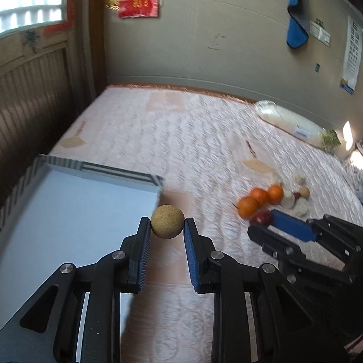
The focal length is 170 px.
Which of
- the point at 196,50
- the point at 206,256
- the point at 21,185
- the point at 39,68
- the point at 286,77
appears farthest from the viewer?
the point at 286,77

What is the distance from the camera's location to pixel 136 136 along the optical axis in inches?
13.18

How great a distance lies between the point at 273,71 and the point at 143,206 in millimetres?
834

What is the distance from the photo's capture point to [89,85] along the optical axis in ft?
1.840

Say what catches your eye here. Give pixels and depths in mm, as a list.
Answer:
- striped box [101, 171]: 231 mm
- oranges [259, 197]: 243 mm
- round tan longan [168, 226]: 113 mm

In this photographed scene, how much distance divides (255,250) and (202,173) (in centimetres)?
15.0

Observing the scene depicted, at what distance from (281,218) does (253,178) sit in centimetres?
15.9

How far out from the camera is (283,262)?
101 millimetres

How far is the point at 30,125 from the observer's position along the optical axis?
0.989ft

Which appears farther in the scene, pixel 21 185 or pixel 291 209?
pixel 291 209

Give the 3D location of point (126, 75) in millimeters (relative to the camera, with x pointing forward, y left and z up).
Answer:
(646, 237, 484)

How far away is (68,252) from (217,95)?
24.05 inches

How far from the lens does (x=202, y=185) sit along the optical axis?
0.274 m

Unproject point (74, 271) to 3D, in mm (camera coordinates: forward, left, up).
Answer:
(59, 47, -41)

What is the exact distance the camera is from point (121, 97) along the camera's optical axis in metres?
0.459

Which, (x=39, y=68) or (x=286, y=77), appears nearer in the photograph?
(x=39, y=68)

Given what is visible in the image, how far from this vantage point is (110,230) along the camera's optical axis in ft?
0.664

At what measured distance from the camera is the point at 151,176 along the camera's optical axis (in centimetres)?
22.5
